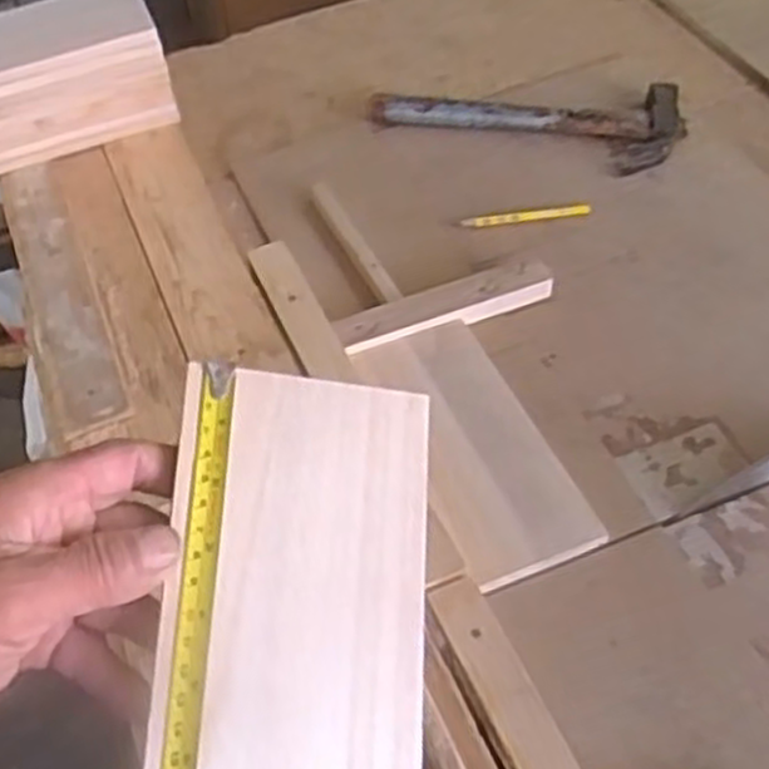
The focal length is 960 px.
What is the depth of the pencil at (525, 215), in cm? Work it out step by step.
Opposite edges: (458, 224), (591, 208)
Actual size parallel to the image plane ≈ 11.6 cm
Size in the image = √((591 − 458)² + (224 − 208)²) = 134 px
Depth = focal length × actual size ÷ size in the image = 960 × 11.6 ÷ 134 = 83.1 cm
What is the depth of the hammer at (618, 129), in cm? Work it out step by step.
Opposite edges: (373, 121), (679, 107)
Actual size parallel to the image plane ≈ 28.5 cm
Size in the image = √((679 − 373)² + (121 − 107)²) = 306 px
Depth = focal length × actual size ÷ size in the image = 960 × 28.5 ÷ 306 = 89.4 cm
